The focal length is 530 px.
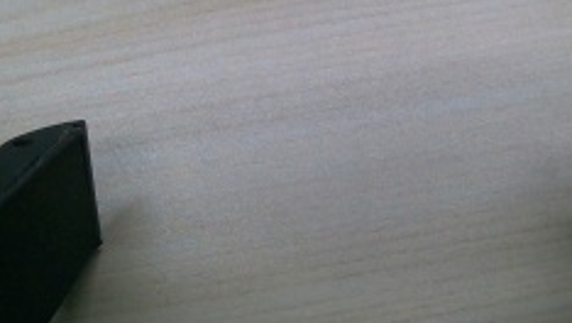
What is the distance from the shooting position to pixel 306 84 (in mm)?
114

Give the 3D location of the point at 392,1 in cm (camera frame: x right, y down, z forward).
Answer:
(2.5, -3.8, 12.1)

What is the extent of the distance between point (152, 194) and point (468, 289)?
62 millimetres

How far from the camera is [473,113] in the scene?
11.0 cm

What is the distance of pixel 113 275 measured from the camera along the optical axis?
101mm

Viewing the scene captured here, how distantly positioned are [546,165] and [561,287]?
0.02 metres

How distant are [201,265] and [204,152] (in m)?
0.02

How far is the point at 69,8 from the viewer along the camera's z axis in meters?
0.12

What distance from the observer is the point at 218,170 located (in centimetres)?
10.8

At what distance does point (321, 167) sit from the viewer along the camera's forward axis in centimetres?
10.7

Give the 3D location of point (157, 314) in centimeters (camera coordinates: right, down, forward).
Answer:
(-2.3, 2.7, 9.8)

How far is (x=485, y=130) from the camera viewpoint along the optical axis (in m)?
0.11

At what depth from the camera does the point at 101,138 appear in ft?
0.36

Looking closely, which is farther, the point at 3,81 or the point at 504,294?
the point at 3,81

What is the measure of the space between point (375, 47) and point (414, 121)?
0.02 meters

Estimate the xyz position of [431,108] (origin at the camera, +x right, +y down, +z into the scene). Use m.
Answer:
(0.031, -0.011, 0.111)

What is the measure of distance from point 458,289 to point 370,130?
0.04 m

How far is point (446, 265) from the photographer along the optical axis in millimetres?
99

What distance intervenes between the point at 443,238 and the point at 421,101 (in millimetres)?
29
